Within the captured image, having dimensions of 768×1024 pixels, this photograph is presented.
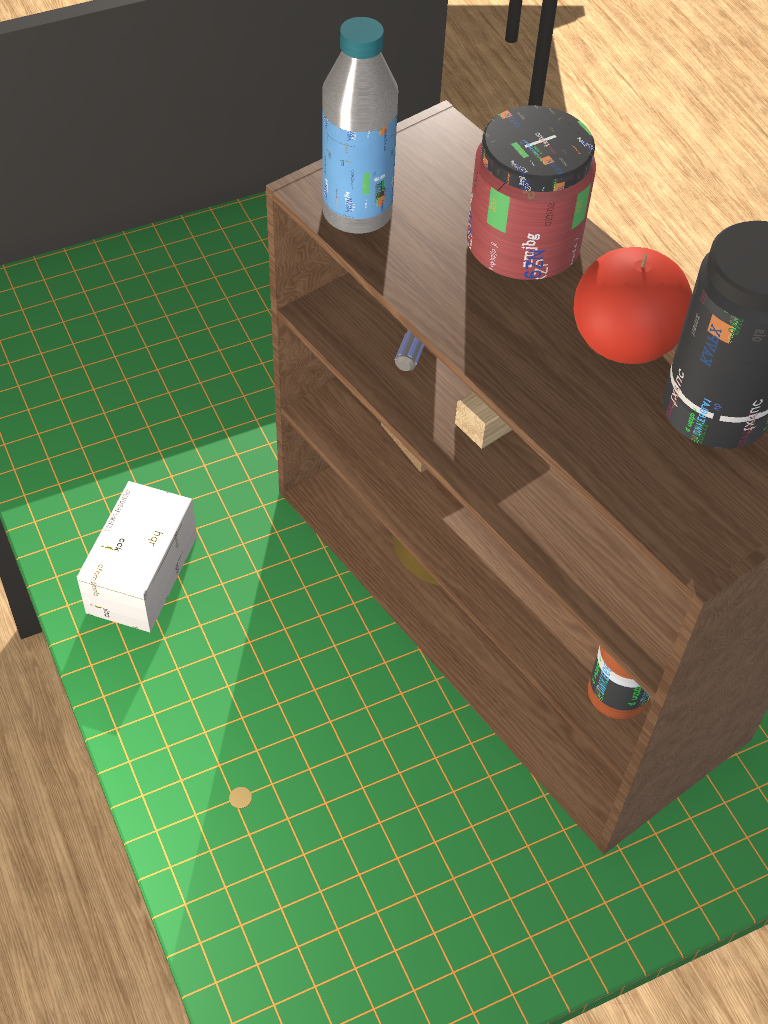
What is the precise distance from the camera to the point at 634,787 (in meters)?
1.135

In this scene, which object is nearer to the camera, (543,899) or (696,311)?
(696,311)

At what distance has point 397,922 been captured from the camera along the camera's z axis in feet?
3.915

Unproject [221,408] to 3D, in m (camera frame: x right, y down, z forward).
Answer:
(-0.173, -0.110, 1.519)

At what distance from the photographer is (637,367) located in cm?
102.8

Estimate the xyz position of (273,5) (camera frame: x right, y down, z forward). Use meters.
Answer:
(-0.118, -0.543, 1.527)

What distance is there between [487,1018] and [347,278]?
0.635 metres

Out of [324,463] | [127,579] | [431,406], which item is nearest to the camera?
[431,406]

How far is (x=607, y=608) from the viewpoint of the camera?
1.061m

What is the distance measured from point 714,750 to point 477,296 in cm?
45.9

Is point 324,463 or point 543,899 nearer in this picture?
point 543,899

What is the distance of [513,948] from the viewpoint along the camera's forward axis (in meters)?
1.183

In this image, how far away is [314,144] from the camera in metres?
1.701

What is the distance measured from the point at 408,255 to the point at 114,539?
429mm

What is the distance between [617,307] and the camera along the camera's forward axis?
38.33 inches

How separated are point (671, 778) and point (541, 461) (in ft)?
0.968

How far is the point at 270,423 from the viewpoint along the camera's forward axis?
1.509 m

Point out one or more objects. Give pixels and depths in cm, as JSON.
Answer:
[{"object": "bottle", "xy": [359, 131], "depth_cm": 102.2}, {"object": "coin", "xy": [240, 797], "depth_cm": 125.3}]
